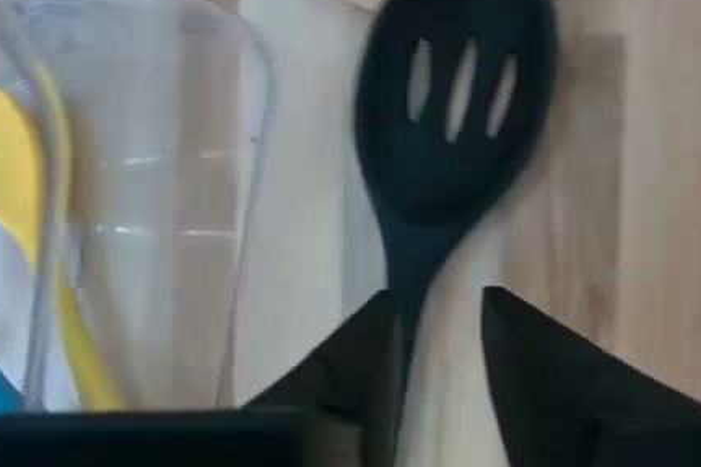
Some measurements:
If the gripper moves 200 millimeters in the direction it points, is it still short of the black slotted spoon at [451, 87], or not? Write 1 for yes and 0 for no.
0
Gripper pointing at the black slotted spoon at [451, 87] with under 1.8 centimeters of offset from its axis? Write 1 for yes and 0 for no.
0
